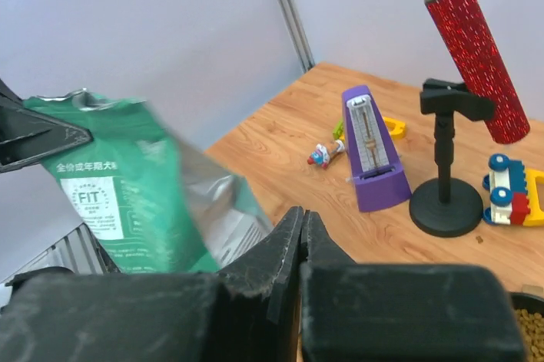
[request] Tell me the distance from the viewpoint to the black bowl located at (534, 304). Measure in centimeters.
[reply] Maybe 35.9 centimeters.
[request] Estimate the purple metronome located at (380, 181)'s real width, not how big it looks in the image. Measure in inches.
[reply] roughly 2.7 inches
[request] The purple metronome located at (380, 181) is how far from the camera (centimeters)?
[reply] Close to 52.1 centimeters.
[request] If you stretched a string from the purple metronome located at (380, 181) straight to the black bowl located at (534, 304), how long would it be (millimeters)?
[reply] Just about 251 millimeters.
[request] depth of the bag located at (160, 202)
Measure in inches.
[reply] Approximately 12.4 inches.
